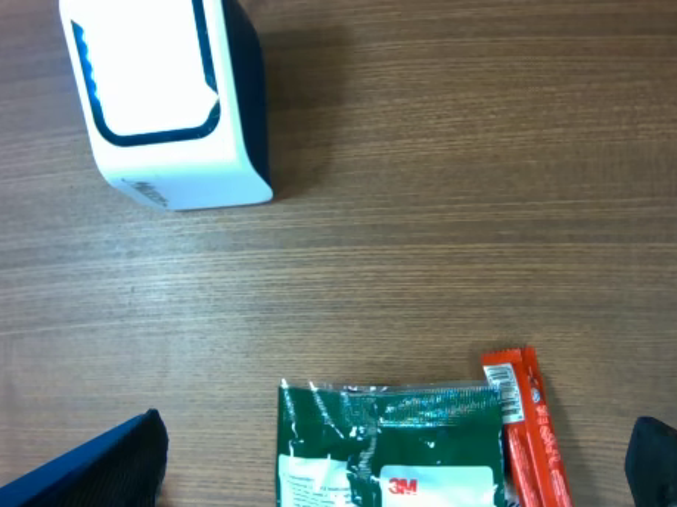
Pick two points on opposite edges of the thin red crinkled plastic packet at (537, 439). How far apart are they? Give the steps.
Physical size ≈ 2.7 cm
Edge pixels: (507, 448), (554, 435)
Size in pixels = √((554 - 507)² + (448 - 435)²) = 49 px
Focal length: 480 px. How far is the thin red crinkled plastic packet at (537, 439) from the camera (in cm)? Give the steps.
Depth = focal length × physical size / size in pixels = 480 × 2.7 / 49 = 26.4 cm
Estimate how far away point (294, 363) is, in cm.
29.9
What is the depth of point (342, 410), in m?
0.279
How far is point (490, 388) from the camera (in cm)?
25.8
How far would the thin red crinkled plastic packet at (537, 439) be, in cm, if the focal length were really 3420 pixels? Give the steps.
Depth = focal length × physical size / size in pixels = 3420 × 2.7 / 49 = 188.4 cm
